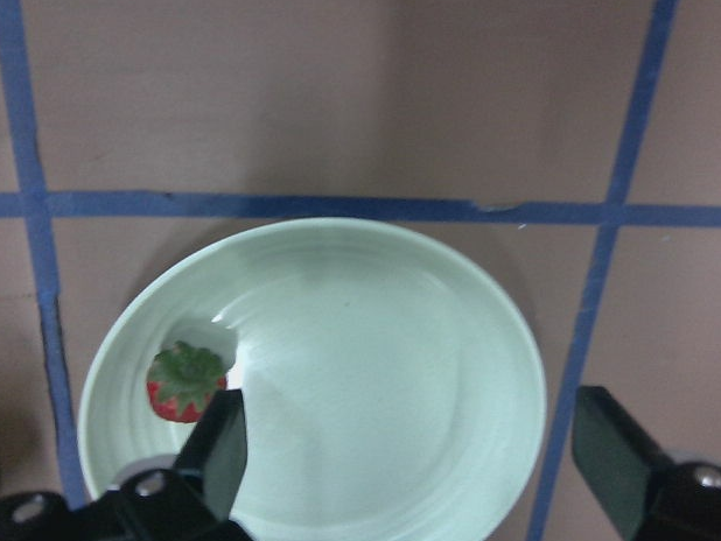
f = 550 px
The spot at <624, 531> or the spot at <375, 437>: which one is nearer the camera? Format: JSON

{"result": "spot at <624, 531>"}

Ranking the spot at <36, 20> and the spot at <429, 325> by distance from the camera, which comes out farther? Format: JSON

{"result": "spot at <429, 325>"}

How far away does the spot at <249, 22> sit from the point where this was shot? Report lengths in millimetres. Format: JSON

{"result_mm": 196}

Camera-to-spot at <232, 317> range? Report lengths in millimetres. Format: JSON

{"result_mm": 227}

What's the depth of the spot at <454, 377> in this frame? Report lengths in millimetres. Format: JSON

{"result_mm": 250}

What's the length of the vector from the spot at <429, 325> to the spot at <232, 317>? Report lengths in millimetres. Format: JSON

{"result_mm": 84}

